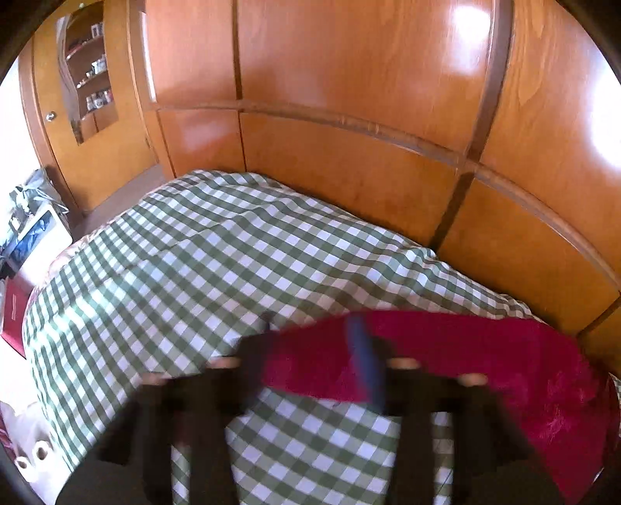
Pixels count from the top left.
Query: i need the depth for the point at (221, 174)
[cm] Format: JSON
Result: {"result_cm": 39.4}
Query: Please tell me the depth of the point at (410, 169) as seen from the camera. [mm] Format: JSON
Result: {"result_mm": 298}
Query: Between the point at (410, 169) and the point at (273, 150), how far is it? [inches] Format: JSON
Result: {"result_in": 9.8}
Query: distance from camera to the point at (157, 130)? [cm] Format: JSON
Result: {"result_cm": 56.3}
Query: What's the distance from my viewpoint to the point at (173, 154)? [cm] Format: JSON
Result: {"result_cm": 60.0}
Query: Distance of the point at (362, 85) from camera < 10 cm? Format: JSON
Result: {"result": false}
